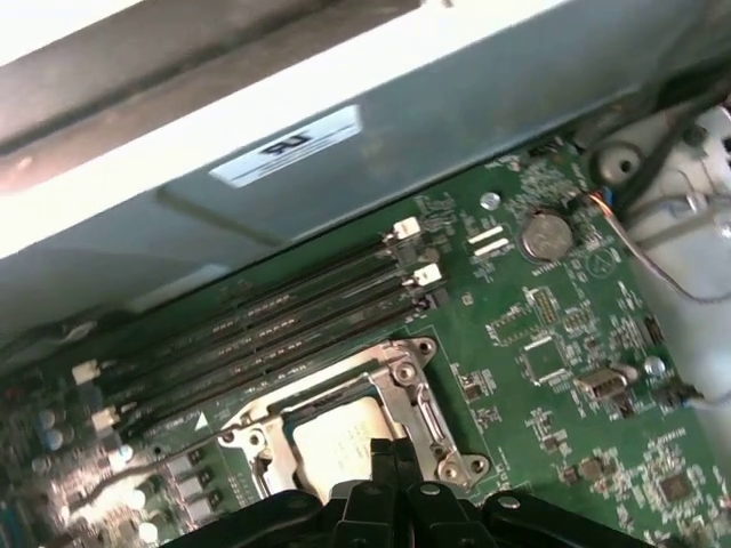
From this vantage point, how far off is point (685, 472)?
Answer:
approximately 19.5 cm
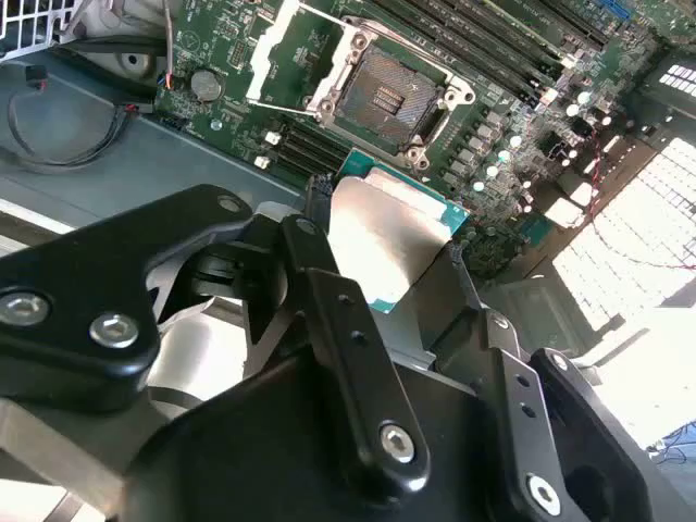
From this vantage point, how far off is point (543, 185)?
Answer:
approximately 32.7 cm
